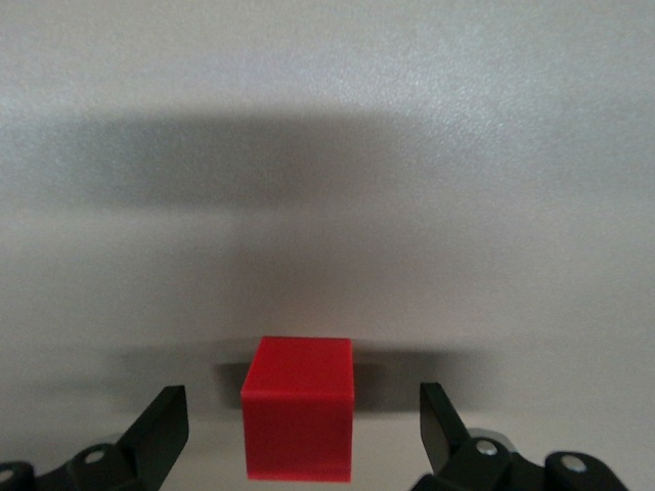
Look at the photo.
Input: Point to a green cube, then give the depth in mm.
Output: No green cube in view.
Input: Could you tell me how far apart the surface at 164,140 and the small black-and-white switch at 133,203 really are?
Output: Small black-and-white switch not visible.
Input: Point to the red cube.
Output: 300,422
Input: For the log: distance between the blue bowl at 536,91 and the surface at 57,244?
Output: No blue bowl in view.
